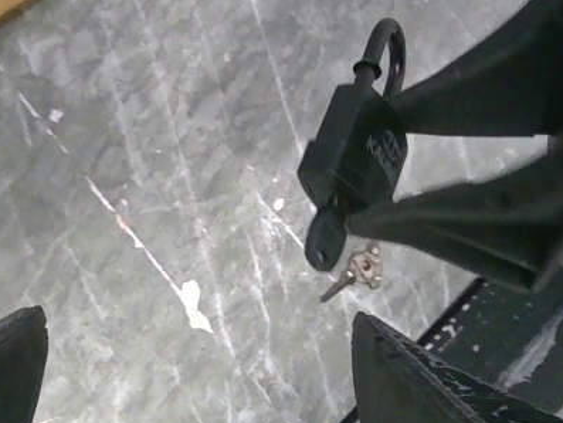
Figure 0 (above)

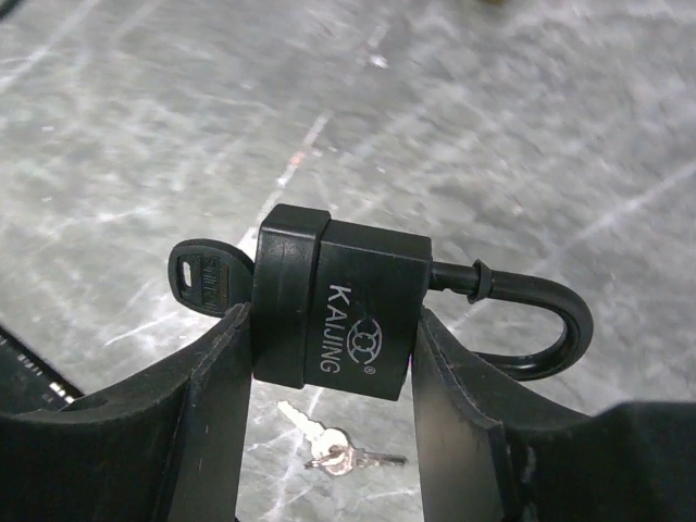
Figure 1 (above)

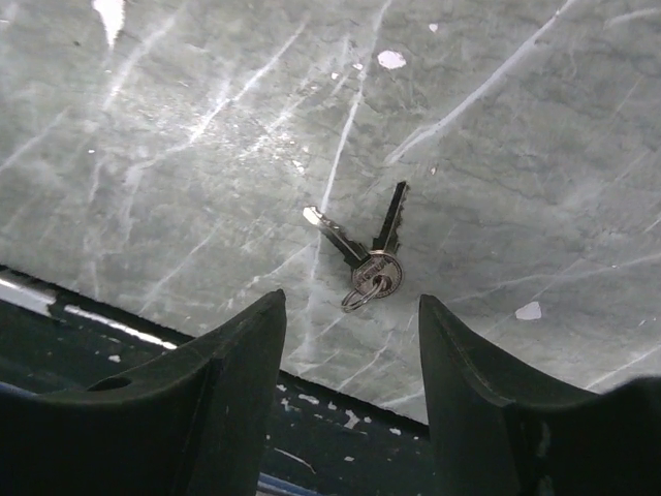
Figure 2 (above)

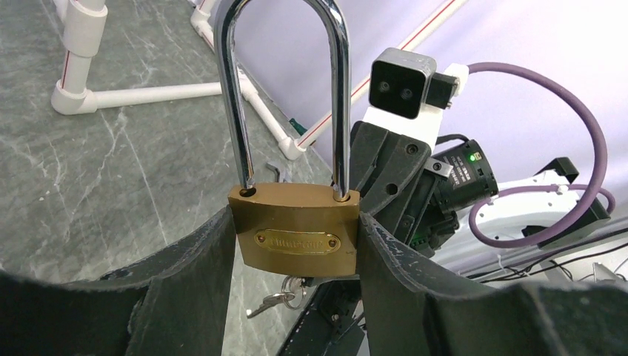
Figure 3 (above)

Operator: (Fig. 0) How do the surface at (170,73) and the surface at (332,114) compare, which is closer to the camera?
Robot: surface at (332,114)
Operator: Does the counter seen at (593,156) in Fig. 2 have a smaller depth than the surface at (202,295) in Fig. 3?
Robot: no
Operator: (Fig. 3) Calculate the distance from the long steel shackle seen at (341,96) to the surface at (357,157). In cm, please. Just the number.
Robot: 11.3
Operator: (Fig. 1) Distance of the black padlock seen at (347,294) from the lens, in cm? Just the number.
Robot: 12.9
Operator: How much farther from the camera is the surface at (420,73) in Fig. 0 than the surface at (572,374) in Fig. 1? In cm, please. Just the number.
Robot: 21.0
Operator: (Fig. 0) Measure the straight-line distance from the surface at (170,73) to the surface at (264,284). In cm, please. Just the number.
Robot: 13.9
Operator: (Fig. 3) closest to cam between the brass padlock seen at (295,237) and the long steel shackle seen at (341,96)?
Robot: long steel shackle
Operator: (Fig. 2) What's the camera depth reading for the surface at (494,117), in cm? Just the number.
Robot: 13.9
